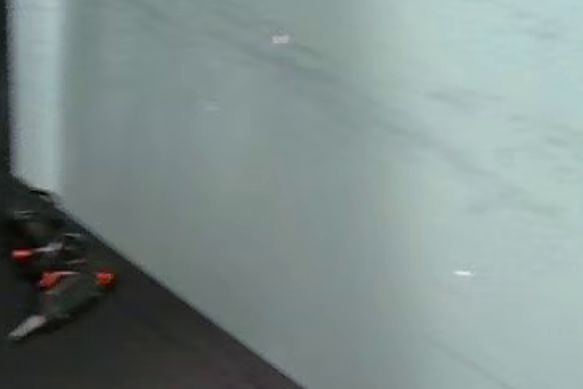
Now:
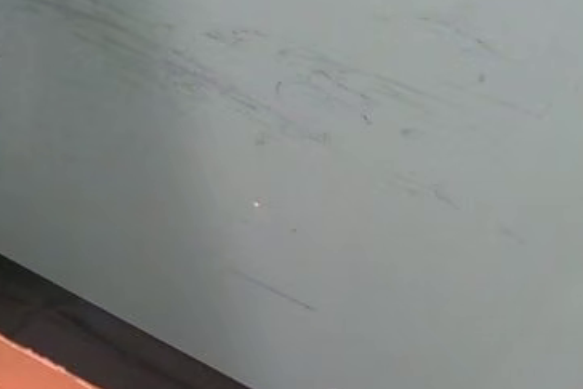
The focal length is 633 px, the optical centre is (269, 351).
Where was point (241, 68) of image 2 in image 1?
[464, 131]
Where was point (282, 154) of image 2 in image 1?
[500, 224]
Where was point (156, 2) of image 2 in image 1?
[380, 60]
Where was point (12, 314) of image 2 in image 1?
[213, 386]
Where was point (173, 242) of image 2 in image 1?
[367, 301]
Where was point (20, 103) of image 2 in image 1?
[231, 151]
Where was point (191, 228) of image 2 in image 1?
[388, 289]
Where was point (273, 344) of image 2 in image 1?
out of view
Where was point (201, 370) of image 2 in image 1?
out of view
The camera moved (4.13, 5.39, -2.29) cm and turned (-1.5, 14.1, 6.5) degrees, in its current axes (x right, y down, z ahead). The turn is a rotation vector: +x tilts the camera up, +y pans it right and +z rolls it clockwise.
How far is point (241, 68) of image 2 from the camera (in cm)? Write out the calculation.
Match in image 1: (464, 131)
Lens distortion: small
With the camera's turn undone = (464, 131) rotated by (1.5, -14.1, -6.5) degrees = (278, 110)
Shift in y = 110 - 68 = 42 px
Pixels from centre = 110 - 351 = -241 px
Depth = (focal length * move down - pixels from centre * move ahead) / shift = (633 * 5.39 - (-241) * (-2.29)) / 42 = (3411.87 - 551.89) / 42 = 2859.98 / 42 = 68.1 cm
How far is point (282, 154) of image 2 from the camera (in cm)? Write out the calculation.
Match in image 1: (500, 224)
Lens distortion: small
With the camera's turn undone = (500, 224) rotated by (1.5, -14.1, -6.5) degrees = (320, 198)
Shift in y = 198 - 154 = 44 px
Pixels from centre = 198 - 351 = -153 px
Depth = (focal length * move down - pixels from centre * move ahead) / shift = (633 * 5.39 - (-153) * (-2.29)) / 44 = (3411.87 - 350.37) / 44 = 3061.5 / 44 = 69.6 cm
